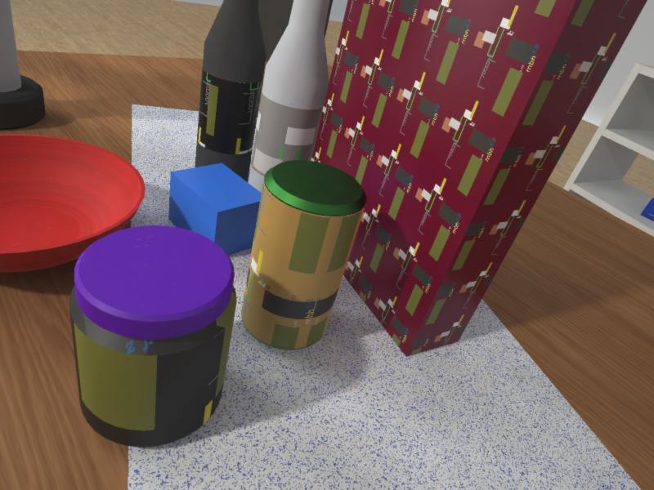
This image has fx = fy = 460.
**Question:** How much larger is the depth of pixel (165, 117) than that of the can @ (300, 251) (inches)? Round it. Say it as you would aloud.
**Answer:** Thirteen inches.

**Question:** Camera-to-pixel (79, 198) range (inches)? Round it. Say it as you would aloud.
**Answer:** Sixteen inches.

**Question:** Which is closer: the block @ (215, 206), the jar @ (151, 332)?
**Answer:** The jar.

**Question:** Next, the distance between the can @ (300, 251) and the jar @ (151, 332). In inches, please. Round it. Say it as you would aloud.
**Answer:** Four inches.

